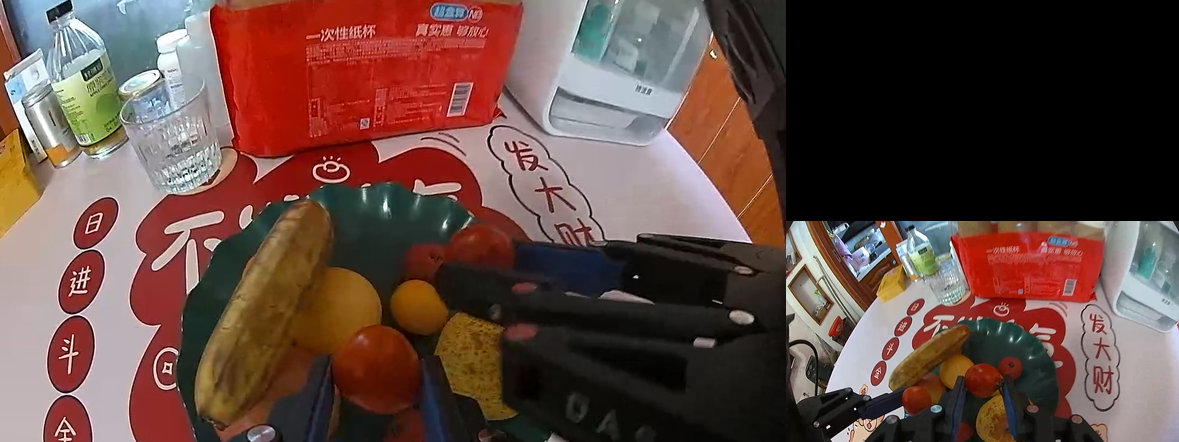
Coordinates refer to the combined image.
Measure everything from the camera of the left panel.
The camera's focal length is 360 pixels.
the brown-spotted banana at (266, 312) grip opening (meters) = 0.029
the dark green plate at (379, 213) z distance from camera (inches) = 10.5
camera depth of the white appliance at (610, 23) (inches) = 10.1
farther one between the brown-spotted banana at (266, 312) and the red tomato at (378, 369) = brown-spotted banana
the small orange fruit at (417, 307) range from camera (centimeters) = 21.3
